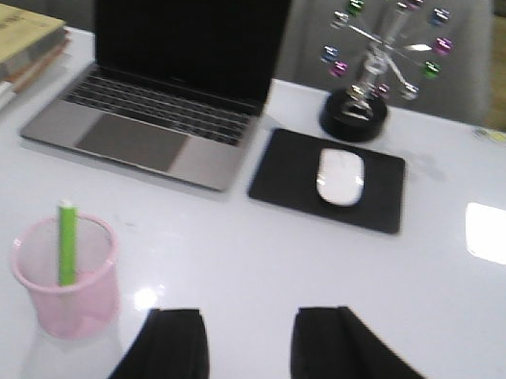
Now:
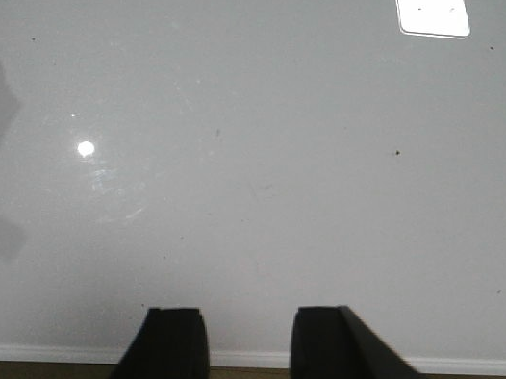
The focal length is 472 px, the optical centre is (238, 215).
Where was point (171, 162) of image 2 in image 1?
out of view
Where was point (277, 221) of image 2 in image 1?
out of view
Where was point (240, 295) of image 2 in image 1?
out of view
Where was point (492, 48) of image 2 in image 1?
out of view
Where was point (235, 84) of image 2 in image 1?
out of view
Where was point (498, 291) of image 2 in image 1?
out of view
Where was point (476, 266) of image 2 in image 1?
out of view
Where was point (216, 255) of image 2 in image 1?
out of view
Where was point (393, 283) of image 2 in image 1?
out of view
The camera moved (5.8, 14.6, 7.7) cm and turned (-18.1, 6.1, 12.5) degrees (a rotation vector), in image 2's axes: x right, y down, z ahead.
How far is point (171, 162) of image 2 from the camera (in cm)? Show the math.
Same point in image 1: out of view, so can't triangulate
Depth by eye ≈ 37.8 cm
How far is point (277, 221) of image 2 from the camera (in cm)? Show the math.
Same point in image 1: out of view, so can't triangulate
Depth by eye ≈ 36.3 cm
